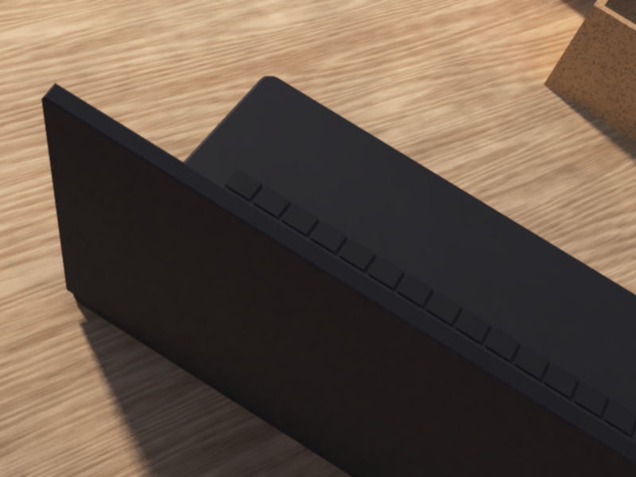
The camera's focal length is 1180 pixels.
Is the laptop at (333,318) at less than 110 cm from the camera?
Yes
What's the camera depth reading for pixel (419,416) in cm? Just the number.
46.9
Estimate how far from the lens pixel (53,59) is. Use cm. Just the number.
70.4
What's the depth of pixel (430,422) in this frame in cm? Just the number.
46.8
